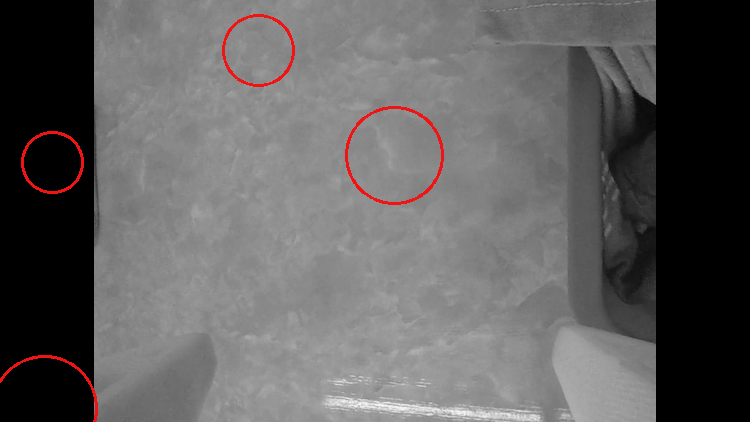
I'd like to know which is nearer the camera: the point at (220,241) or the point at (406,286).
point at (406,286)

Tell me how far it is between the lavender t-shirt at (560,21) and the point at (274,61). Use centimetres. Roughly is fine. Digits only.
29

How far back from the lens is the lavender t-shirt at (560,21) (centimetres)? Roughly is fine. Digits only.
12

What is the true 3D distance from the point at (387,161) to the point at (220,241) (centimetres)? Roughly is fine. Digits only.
20

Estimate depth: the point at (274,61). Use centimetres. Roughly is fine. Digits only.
34

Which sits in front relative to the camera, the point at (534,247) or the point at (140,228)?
point at (534,247)

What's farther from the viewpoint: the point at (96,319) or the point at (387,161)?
point at (96,319)

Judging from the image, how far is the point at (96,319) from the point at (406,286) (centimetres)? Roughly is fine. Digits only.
42

